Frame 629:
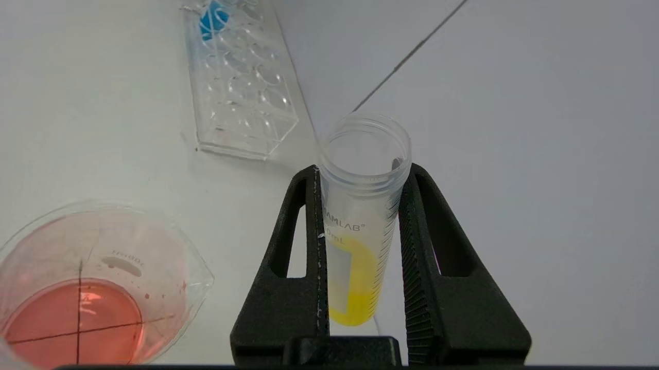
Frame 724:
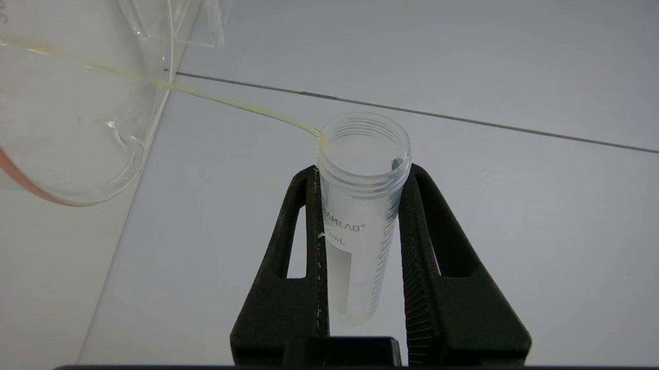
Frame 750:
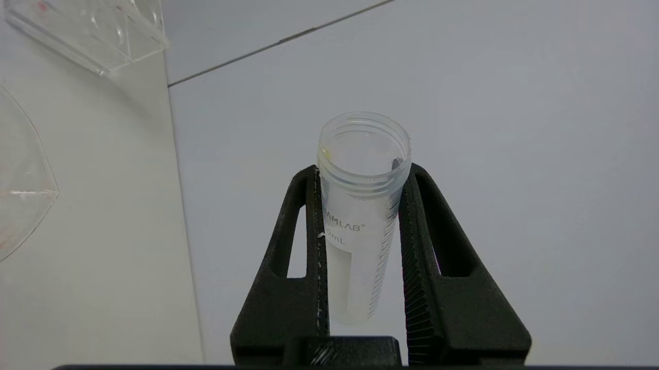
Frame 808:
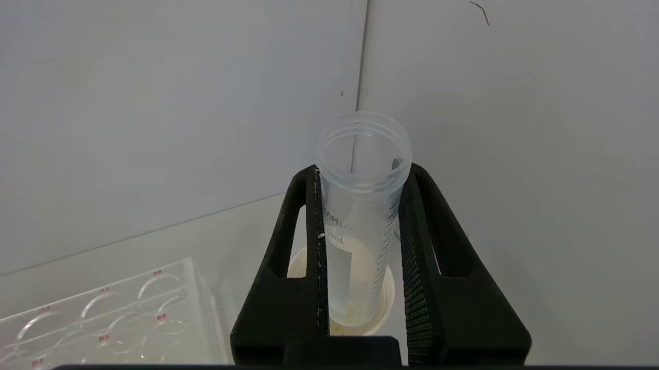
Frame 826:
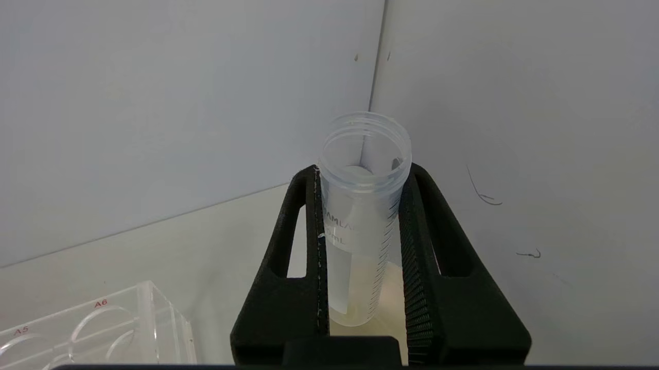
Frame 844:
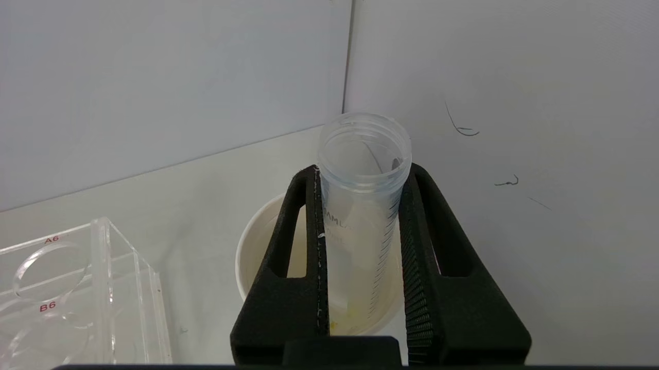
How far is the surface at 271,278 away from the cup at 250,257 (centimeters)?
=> 7.2 cm.
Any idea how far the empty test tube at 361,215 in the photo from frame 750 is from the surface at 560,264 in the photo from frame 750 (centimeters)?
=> 22.9 cm.
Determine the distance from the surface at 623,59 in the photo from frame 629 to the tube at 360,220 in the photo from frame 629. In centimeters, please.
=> 26.3 cm.
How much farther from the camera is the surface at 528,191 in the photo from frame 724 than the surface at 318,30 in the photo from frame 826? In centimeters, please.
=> 18.5 cm.
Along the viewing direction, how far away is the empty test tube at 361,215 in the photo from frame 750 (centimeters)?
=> 14.9 cm.
